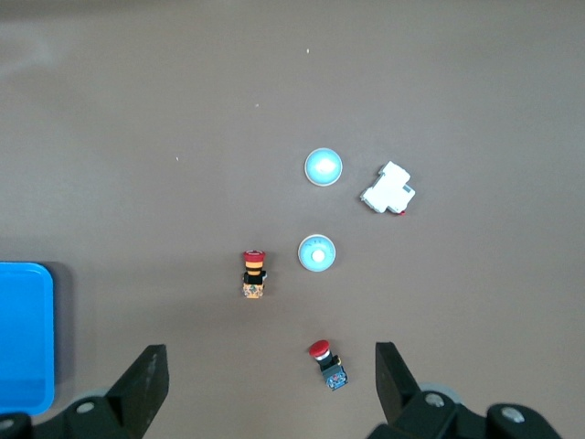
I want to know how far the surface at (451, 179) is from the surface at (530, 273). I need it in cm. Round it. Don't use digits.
Twenty-two centimetres
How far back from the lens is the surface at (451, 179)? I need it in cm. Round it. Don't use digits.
Sixty-two centimetres
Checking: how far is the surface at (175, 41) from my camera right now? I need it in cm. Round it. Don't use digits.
Sixty-one centimetres
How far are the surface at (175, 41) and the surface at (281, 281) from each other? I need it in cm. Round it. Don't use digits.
Forty-six centimetres
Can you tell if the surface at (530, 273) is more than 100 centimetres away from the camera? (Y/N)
N
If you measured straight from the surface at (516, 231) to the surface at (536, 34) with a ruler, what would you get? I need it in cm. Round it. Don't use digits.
Thirty-four centimetres
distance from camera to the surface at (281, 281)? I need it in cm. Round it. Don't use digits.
Sixty-two centimetres
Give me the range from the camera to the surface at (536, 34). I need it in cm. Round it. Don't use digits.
Sixty centimetres
